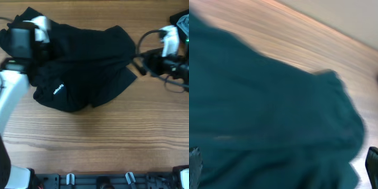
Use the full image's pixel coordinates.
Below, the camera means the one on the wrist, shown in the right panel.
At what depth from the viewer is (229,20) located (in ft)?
0.985

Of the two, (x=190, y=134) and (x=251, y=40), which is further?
(x=251, y=40)

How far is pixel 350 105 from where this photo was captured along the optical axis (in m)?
0.415

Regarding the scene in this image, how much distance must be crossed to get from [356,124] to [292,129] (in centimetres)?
18.8

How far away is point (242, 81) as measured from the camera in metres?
0.281

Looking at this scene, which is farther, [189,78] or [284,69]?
[284,69]

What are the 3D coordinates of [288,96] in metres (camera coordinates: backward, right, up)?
(-0.321, 0.009, -0.003)

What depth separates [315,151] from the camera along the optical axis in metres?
0.321

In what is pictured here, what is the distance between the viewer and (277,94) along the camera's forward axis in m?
0.310

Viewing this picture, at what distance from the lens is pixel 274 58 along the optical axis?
33.0 cm

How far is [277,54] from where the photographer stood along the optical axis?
0.337 meters

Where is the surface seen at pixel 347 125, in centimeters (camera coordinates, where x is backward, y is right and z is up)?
(-38.7, 14.6, -7.1)

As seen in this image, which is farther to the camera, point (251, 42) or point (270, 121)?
point (251, 42)

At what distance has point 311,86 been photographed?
0.361 m

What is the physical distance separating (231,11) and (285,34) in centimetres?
11.6

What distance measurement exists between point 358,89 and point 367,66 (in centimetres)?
10.1

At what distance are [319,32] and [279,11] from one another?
118mm
